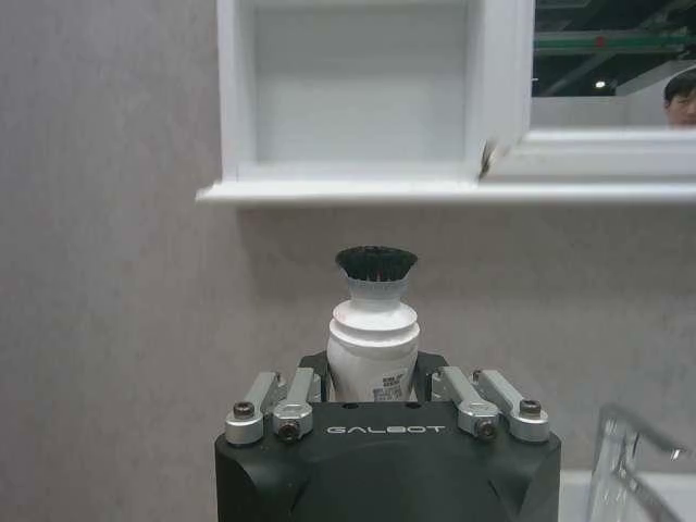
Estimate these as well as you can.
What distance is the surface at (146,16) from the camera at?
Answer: approximately 55.1 cm
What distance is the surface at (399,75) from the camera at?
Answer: approximately 53.9 cm
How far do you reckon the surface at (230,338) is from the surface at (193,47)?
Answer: approximately 39.0 cm
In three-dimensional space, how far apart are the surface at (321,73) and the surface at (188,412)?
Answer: approximately 49.9 cm
